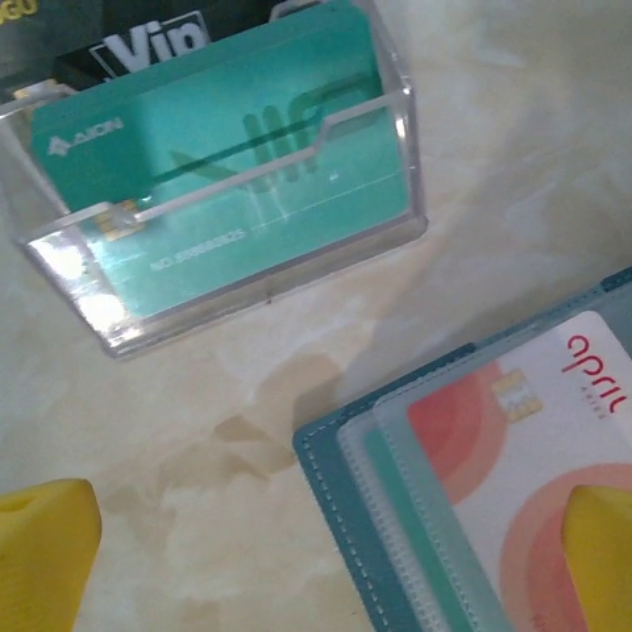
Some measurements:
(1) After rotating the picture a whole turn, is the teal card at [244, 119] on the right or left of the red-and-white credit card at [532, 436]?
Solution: Left
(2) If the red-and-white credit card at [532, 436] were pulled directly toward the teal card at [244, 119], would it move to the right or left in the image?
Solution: Left
